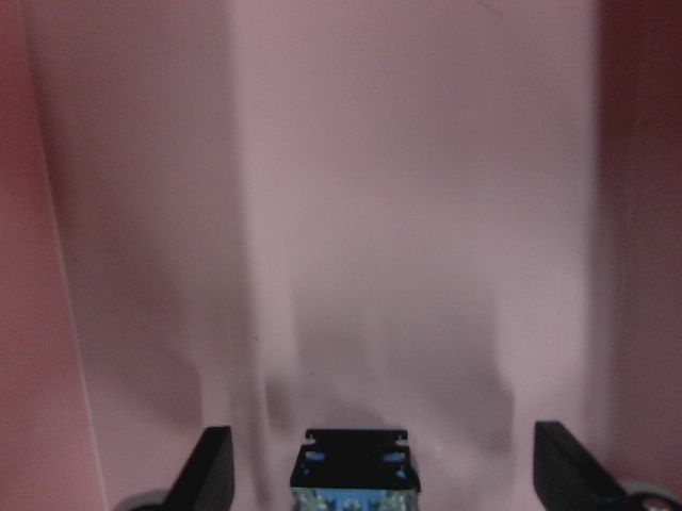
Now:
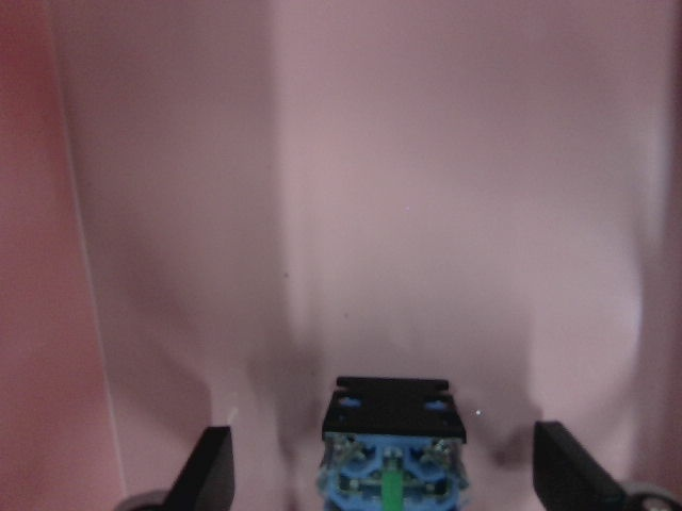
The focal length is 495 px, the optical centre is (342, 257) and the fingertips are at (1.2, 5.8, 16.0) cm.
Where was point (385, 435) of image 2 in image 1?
[344, 489]
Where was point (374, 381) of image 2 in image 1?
[340, 433]
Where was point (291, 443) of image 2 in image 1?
[266, 487]
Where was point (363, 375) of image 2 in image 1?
[330, 427]
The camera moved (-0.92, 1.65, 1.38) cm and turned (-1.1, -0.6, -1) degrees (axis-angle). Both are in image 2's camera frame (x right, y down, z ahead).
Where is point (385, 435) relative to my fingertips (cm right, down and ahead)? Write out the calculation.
In image 1: (344, 489)
Lens distortion: small
Without the rotation = (344, 489) rotated by (1.1, 0.6, 1) degrees = (345, 478)
Parallax in y = 478 - 435 = 43 px
Pixels from centre = 478 - 257 = 221 px
Depth = (focal length × move down - pixels from centre × move ahead) / parallax = (495 × 1.65 - 221 × 1.38) / 43 = (816.75 - 304.98) / 43 = 511.77 / 43 = 11.9 cm
Right of the camera = (x - centre x) × depth / focal length = (385 - 342) × 11.9 / 495 = 1.0 cm
Down from the camera = (y - centre y) × depth / focal length = (435 - 257) × 11.9 / 495 = 4.3 cm
From the fingertips = (right, down, depth) - fingertips = (1.0, 4.3, 11.9) - (1.2, 5.8, 16.0) = (-0.2, -1.5, -4.1) cm
Between the fingers? no
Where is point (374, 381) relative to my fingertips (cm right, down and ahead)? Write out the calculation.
In image 1: (340, 433)
Lens distortion: small
Without the rotation = (340, 433) rotated by (1.1, 0.6, 1) degrees = (342, 422)
Parallax in y = 422 - 381 = 41 px
Pixels from centre = 422 - 257 = 165 px
Depth = (focal length × move down - pixels from centre × move ahead) / parallax = (495 × 1.65 - 165 × 1.38) / 41 = (816.75 - 227.7) / 41 = 589.05 / 41 = 14.4 cm
Right of the camera = (x - centre x) × depth / focal length = (374 - 342) × 14.4 / 495 = 0.9 cm
Down from the camera = (y - centre y) × depth / focal length = (381 - 257) × 14.4 / 495 = 3.6 cm
From the fingertips = (right, down, depth) - fingertips = (0.9, 3.6, 14.4) - (1.2, 5.8, 16.0) = (-0.3, -2.2, -1.6) cm
Between the fingers? no
